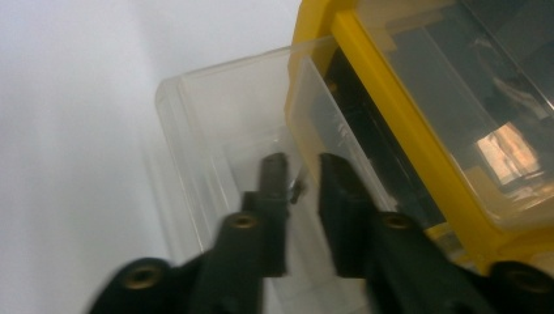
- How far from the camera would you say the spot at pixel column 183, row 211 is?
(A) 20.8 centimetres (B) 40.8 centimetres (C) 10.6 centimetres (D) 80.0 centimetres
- A
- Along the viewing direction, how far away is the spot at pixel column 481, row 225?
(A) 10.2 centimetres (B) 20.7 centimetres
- A
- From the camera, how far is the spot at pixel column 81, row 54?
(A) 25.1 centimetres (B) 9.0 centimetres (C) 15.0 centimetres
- A
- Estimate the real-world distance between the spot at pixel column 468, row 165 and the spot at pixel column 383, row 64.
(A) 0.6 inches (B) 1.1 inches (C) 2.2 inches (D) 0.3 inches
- C
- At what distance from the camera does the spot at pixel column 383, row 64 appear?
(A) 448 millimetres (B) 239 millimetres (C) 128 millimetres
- C
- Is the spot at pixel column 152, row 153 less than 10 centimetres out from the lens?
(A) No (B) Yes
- A
